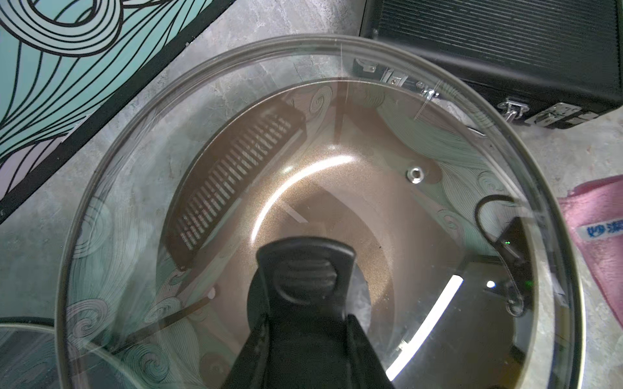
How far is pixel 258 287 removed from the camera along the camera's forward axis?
3.35 inches

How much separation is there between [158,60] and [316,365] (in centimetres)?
39.1

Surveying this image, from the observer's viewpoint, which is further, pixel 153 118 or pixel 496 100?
pixel 496 100

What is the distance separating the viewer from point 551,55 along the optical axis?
0.24m

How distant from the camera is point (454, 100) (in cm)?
14.2

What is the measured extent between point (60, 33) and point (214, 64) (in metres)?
0.23

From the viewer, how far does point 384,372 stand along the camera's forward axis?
0.198 feet

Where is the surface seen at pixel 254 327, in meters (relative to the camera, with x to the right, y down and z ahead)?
(-0.021, 0.048, 0.087)

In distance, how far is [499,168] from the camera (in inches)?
5.68

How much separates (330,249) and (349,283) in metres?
0.01

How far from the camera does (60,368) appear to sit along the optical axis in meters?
0.12

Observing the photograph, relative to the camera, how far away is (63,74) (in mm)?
253

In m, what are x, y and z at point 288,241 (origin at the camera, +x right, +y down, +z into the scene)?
(-0.007, 0.015, 0.083)

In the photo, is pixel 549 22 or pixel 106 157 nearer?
pixel 106 157

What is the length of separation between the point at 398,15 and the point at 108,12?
33.1 cm

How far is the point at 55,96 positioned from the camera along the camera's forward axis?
0.26 metres

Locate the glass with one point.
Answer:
[135, 202]

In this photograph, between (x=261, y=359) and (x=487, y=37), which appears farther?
(x=487, y=37)
